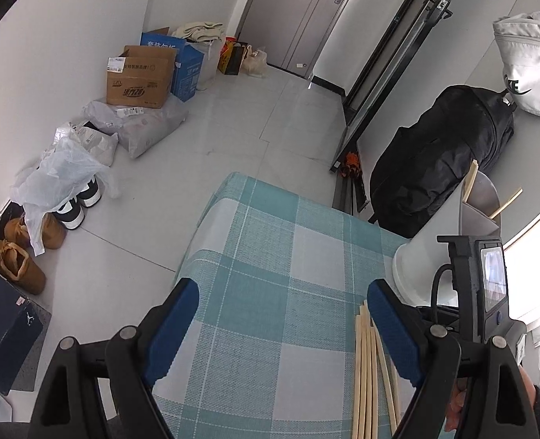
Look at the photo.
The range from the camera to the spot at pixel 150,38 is 78.6 centimetres.
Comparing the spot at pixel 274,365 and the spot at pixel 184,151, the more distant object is the spot at pixel 184,151.
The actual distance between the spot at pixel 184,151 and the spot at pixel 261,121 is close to 52.5 centimetres.
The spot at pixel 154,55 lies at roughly 73.3 centimetres from the camera.
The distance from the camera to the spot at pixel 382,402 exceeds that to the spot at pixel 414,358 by 11.9 centimetres.
